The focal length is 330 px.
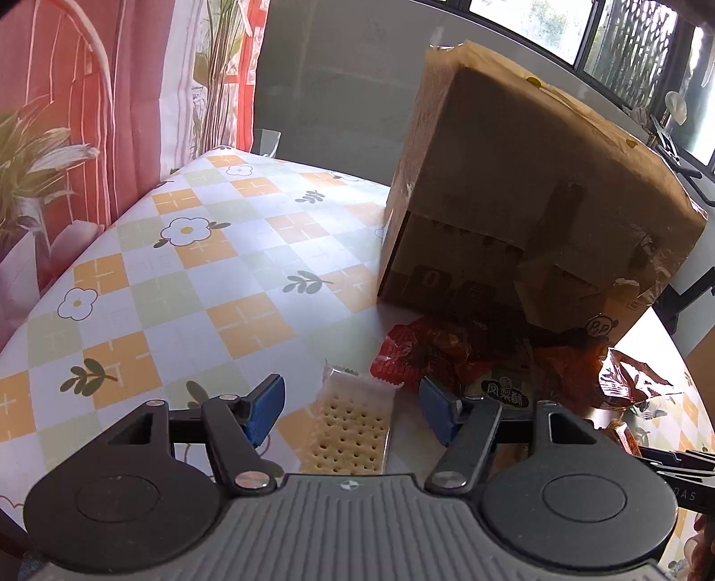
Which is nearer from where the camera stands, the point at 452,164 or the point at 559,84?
the point at 452,164

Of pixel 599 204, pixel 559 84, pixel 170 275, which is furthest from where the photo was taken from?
pixel 559 84

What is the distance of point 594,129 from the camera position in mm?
162

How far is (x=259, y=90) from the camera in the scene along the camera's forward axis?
1.205 m

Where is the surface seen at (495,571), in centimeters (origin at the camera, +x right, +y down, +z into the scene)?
(2.2, 4.1, 3.5)

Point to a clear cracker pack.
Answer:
[351, 429]

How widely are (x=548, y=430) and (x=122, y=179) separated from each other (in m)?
0.483

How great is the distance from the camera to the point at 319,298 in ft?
0.976

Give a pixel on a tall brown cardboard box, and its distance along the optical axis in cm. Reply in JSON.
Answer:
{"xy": [527, 196], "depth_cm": 21.4}

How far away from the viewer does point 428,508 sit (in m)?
0.050

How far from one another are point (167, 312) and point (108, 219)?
8.55 inches

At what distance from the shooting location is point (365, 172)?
1522 mm

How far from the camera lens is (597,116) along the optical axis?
159 mm

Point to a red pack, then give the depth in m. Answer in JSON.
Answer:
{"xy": [425, 353], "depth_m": 0.258}

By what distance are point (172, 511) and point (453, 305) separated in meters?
0.283

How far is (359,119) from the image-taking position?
4.373 feet

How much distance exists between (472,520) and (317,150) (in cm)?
158.0

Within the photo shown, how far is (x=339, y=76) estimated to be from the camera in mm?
1189

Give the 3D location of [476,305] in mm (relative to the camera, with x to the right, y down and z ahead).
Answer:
(115, 2, 292)

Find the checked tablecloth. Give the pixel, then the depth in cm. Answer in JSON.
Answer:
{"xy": [188, 277], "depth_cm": 27.8}

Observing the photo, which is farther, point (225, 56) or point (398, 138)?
point (398, 138)
